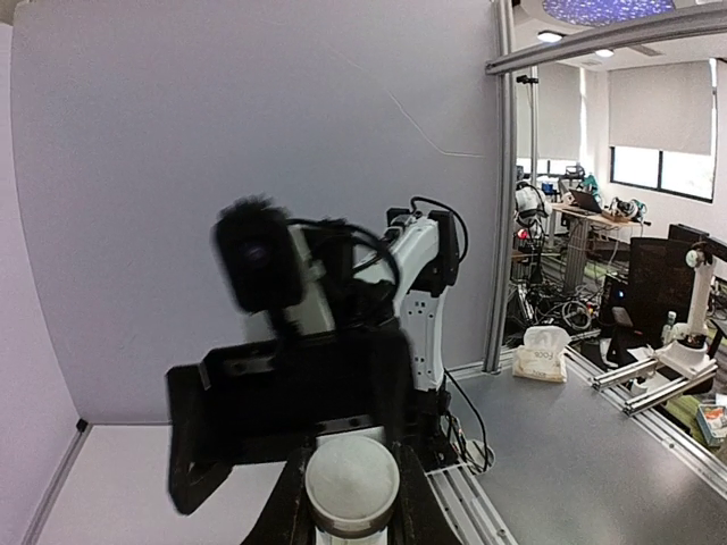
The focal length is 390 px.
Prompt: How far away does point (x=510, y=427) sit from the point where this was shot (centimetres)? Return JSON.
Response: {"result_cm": 72.5}

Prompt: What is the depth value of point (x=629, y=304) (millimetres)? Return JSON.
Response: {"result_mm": 1682}

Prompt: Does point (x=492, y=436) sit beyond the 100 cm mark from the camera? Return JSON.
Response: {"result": false}

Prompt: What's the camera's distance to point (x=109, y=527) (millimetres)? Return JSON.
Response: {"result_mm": 476}

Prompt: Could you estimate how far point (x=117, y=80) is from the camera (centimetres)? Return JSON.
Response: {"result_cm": 58.3}

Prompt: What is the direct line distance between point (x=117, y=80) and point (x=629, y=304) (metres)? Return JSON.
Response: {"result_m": 2.271}

